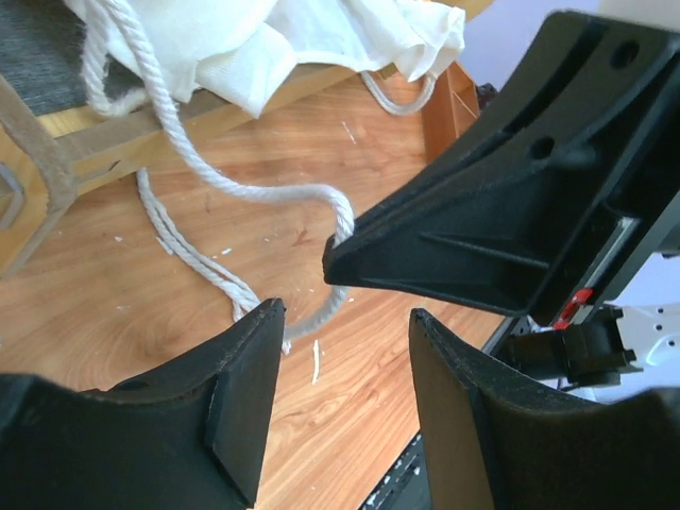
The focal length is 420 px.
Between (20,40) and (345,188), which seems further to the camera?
(345,188)

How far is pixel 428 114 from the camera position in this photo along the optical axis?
58.0 cm

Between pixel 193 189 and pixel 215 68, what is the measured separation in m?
0.120

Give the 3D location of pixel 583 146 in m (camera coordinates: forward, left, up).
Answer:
(0.125, -0.072, 0.034)

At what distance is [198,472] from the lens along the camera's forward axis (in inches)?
2.69

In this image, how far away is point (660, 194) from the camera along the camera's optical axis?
0.128 metres

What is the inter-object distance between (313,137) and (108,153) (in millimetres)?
264

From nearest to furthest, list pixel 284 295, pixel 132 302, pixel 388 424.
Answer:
pixel 132 302 < pixel 284 295 < pixel 388 424

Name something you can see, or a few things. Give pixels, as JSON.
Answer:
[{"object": "string", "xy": [206, 171]}]

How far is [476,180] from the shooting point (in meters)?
0.133

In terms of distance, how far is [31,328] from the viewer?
19.4 centimetres

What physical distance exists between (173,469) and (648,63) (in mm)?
144

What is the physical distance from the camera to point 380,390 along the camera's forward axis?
0.362 metres

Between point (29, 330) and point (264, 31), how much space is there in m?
0.181

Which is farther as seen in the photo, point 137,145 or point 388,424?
point 388,424

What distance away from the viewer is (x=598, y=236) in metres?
0.135

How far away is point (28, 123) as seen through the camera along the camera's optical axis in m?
0.118

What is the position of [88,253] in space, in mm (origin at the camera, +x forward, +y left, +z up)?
(222, 139, 3)
